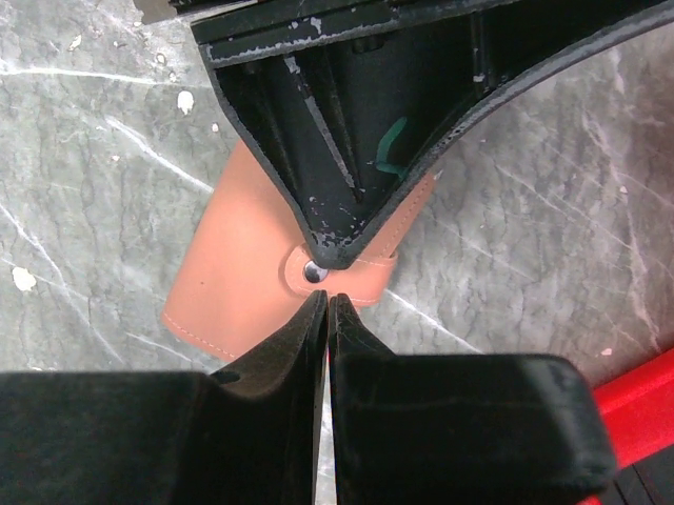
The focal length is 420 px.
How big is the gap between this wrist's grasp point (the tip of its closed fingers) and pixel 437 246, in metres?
0.06

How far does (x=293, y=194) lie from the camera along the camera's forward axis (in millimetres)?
129

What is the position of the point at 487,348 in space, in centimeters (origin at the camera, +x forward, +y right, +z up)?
(19.8, 6.8, -4.8)

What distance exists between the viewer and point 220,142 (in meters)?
0.17

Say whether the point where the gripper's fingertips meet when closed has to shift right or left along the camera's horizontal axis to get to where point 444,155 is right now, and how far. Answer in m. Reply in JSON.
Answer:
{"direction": "right", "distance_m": 0.046}

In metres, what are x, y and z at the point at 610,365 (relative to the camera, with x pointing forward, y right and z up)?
(0.203, 0.132, -0.058)

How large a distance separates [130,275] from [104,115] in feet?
0.22

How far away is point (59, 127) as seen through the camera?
0.17 m

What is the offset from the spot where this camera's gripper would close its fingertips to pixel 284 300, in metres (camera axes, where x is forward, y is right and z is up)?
(0.011, -0.020, -0.003)

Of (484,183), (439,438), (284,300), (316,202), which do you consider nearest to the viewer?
(439,438)

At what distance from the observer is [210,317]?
163mm

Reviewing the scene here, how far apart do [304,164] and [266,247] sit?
0.149ft

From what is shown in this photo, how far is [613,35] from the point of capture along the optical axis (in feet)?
0.22

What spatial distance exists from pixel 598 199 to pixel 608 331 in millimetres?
66

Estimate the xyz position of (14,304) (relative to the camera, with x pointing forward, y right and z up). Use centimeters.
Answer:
(18.3, -14.8, -2.5)

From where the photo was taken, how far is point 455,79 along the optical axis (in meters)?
0.09

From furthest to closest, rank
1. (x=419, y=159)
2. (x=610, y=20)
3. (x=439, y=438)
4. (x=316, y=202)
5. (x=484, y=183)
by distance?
1. (x=484, y=183)
2. (x=316, y=202)
3. (x=419, y=159)
4. (x=610, y=20)
5. (x=439, y=438)

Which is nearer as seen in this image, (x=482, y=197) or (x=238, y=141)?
(x=238, y=141)

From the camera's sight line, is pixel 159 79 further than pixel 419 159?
Yes

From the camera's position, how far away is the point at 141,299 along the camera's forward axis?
0.607 ft

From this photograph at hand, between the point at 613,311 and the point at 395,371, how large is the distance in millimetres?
206

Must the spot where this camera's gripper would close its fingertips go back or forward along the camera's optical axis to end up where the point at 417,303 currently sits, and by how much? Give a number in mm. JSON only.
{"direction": "forward", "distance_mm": 42}

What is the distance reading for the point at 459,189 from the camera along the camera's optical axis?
181 mm

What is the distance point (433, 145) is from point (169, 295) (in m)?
0.12

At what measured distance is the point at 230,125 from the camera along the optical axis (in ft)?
0.56

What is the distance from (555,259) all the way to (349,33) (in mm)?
154

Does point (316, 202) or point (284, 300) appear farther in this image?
point (284, 300)
